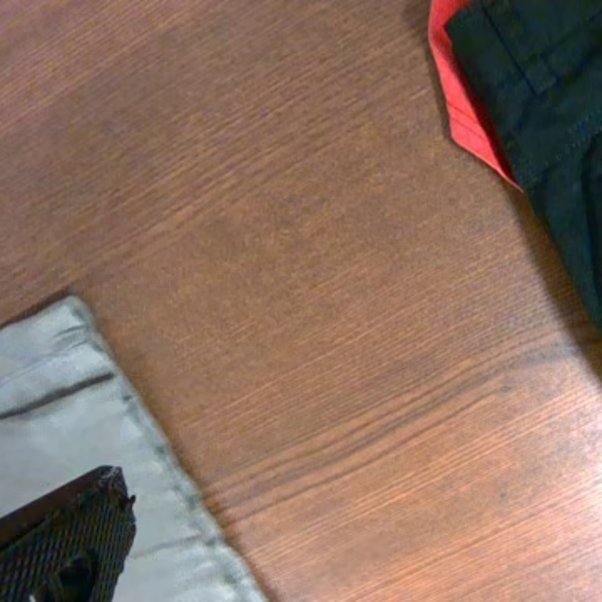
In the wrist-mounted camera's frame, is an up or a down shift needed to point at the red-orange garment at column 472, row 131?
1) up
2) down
1
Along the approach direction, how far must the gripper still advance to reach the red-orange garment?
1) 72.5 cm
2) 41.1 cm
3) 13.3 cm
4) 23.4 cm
4
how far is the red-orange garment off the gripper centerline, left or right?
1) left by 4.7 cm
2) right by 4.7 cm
2
